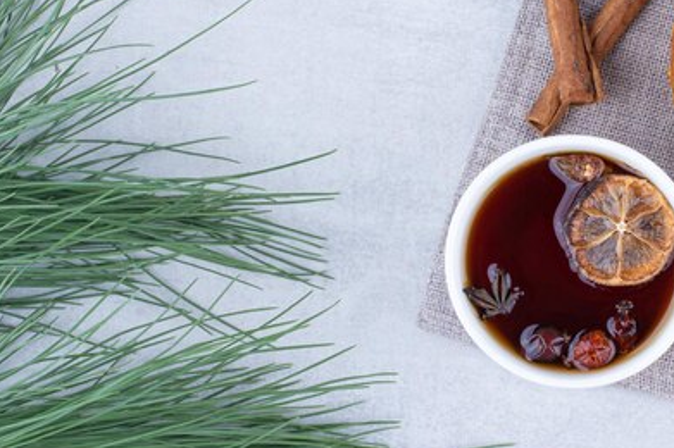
### What distance separates the white ceramic cup from the camera in m? A rough figure will do. Digits only.
0.59

### distance from camera to the dried lemon slice in m? A rough figure will do. Digits only.
0.59

### Estimate depth: the surface at [481, 199]. (Unit: m) A rough figure will do. Digits only.
0.60

### please estimate depth for the surface at [580, 266]
(Unit: m) A rough figure will do. Digits only.
0.60

### depth from camera for the surface at [314, 178]
(Unit: m) A rough figure will do. Digits only.
0.67

### I need to know: is the surface at [569, 66] over 0.36 metres from the camera?
Yes.

